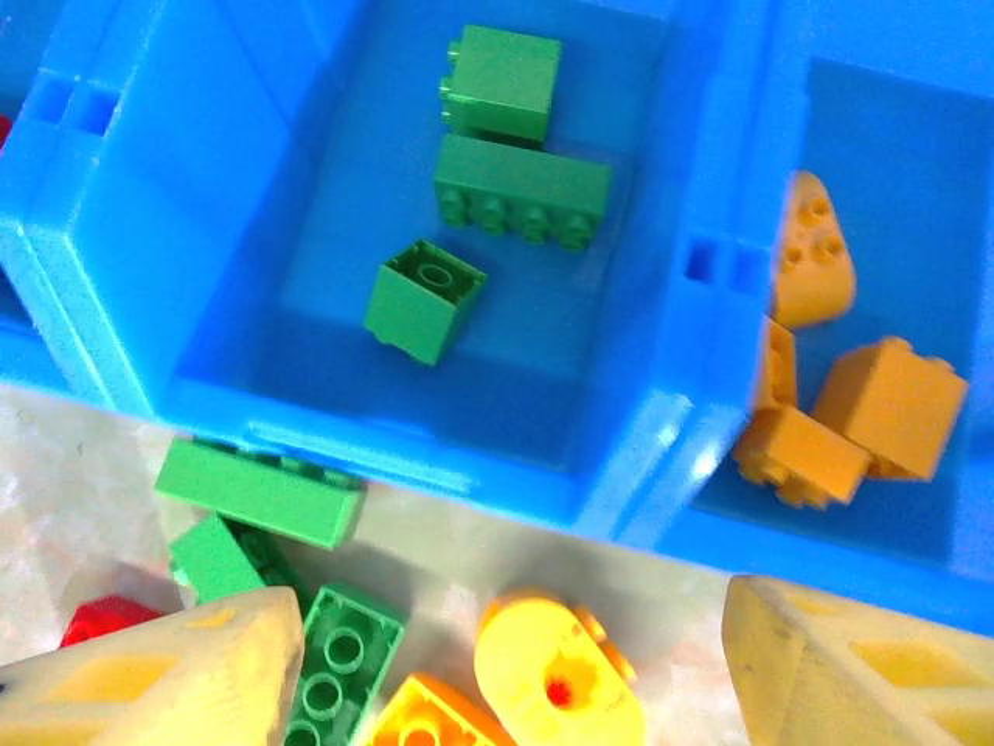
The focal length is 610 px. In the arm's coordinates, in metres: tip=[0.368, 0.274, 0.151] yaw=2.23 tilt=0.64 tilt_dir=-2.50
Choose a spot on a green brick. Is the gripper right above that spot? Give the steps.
Green brick: pixel (539, 195)
Where the gripper would land: (507, 544)
Offset right in the image ≈ 0.014 m
Offset up in the image ≈ 0.124 m
Image right, in the arm's axes = (cos(yaw), sin(yaw)) = (cos(2.23), sin(2.23)) = (-0.612, 0.790)
Image up, in the arm's axes = (-sin(yaw), cos(yaw)) = (-0.790, -0.612)
Move = offset right × image right + offset up × image up = 0.014 × (-0.612, 0.790) + 0.124 × (-0.790, -0.612) = (-0.107, -0.065) m
Goal = tip + move = (0.368, 0.274) + (-0.107, -0.065) = (0.261, 0.209) m
Distance to move = √((-0.107)² + (-0.065)²) = 0.125 m
Lined up (within 0.02 m)? 0.125 ≥ 0.02, so no
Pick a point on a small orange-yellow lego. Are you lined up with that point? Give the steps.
Small orange-yellow lego: pixel (553, 676)
Where the gripper would land: (507, 544)
Offset right in the image ≈ 0.014 m
Offset up in the image ≈ -0.039 m
Image right, in the arm's axes = (cos(yaw), sin(yaw)) = (cos(2.23), sin(2.23)) = (-0.612, 0.790)
Image up, in the arm's axes = (-sin(yaw), cos(yaw)) = (-0.790, -0.612)
Move = offset right × image right + offset up × image up = 0.014 × (-0.612, 0.790) + (-0.039) × (-0.790, -0.612) = (0.022, 0.035) m
Goal = tip + move = (0.368, 0.274) + (0.022, 0.035) = (0.390, 0.309) m
Distance to move = √(0.022² + 0.035²) = 0.041 m
Lined up (within 0.02 m)? 0.041 ≥ 0.02, so no
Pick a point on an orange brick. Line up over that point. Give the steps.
Orange brick: pixel (892, 400)
Where the gripper would land: (507, 544)
Offset right in the image ≈ 0.134 m
Offset up in the image ≈ 0.048 m
Image right, in the arm's axes = (cos(yaw), sin(yaw)) = (cos(2.23), sin(2.23)) = (-0.612, 0.790)
Image up, in the arm's axes = (-sin(yaw), cos(yaw)) = (-0.790, -0.612)
Move = offset right × image right + offset up × image up = 0.134 × (-0.612, 0.790) + 0.048 × (-0.790, -0.612) = (-0.120, 0.076) m
Goal = tip + move = (0.368, 0.274) + (-0.120, 0.076) = (0.248, 0.350) m
Distance to move = √((-0.120)² + 0.076²) = 0.142 m
Lined up before the move (within 0.02 m)? 0.142 ≥ 0.02, so no
